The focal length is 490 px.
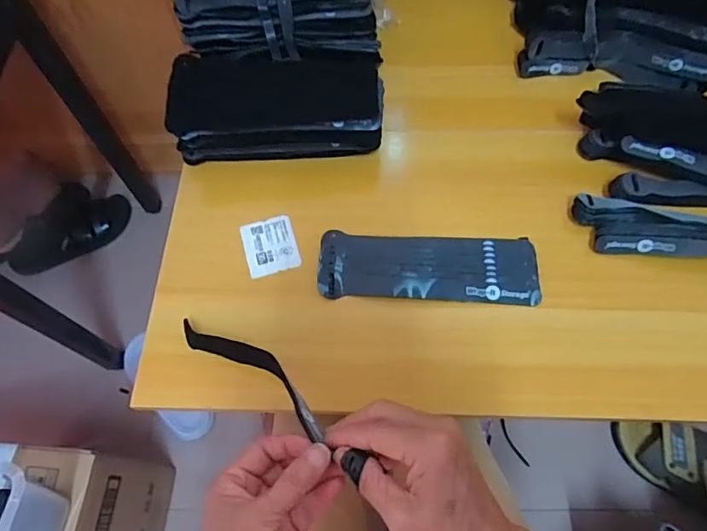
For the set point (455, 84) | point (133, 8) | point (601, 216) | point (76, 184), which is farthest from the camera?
point (76, 184)

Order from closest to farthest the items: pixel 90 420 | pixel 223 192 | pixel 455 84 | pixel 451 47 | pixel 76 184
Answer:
pixel 223 192 → pixel 455 84 → pixel 451 47 → pixel 90 420 → pixel 76 184

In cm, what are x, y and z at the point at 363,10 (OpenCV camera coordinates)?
(1.1, -27.3, 52.5)

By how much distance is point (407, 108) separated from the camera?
56.4 cm

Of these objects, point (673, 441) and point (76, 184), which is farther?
point (76, 184)

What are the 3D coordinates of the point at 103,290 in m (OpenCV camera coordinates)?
(-0.523, 0.053, 1.026)

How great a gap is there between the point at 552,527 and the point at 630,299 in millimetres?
533

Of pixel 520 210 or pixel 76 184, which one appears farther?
pixel 76 184

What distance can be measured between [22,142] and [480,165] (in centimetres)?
98.2

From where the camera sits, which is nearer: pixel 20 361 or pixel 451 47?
pixel 451 47

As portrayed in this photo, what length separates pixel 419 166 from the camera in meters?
0.54

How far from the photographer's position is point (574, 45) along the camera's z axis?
1.771 ft

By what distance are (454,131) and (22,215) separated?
95.1 cm

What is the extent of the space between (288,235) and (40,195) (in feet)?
2.83

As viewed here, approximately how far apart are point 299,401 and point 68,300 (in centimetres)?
85.3

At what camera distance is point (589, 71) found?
0.57m

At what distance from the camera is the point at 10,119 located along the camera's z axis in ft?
3.27

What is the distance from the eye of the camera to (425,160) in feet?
1.78

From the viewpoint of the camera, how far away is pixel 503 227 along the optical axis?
0.50 meters

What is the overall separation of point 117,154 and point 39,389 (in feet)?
1.59

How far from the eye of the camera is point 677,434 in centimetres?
80.7

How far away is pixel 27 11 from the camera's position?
0.67 meters

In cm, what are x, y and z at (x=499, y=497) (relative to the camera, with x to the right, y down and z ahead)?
(14.1, 22.5, 47.5)
